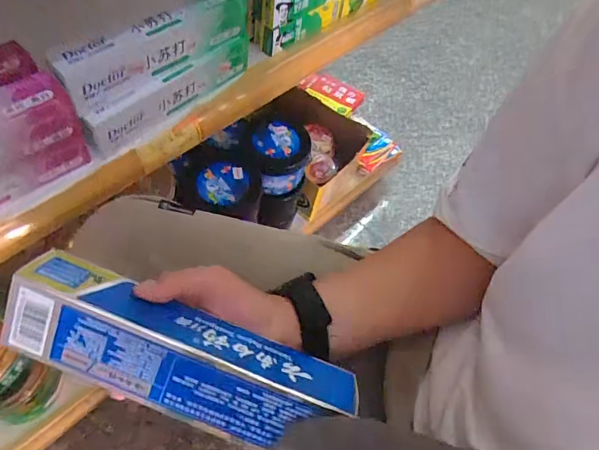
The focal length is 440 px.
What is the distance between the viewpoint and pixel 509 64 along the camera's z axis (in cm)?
164.1

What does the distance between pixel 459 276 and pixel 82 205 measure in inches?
16.10

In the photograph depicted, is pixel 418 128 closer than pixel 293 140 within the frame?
No

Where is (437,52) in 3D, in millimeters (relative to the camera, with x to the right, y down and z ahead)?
(523, -655, 1676)

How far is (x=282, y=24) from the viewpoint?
57.0cm

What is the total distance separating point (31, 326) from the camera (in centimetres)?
28.1

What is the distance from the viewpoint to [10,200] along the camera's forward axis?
44.2cm

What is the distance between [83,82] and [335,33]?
1.272ft

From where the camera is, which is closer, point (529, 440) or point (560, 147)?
point (560, 147)

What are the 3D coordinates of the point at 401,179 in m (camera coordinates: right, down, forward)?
(0.300, -0.134, 1.306)

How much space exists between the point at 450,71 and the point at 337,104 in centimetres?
73.4

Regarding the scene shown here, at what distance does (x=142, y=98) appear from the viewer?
48.3 cm

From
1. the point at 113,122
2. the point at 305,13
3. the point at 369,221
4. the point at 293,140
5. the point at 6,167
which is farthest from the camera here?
the point at 369,221

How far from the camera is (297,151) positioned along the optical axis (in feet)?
2.629

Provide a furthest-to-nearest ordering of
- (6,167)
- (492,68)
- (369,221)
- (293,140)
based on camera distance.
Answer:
(492,68)
(369,221)
(293,140)
(6,167)

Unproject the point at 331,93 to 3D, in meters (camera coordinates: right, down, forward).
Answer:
(0.089, -0.364, 1.214)

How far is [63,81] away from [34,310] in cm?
23.9

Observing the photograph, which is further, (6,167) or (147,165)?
(147,165)

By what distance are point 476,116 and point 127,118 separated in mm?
1296

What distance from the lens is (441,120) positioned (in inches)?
57.73

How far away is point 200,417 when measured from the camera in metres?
0.292

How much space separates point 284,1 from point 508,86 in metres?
1.358

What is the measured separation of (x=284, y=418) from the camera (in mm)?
285
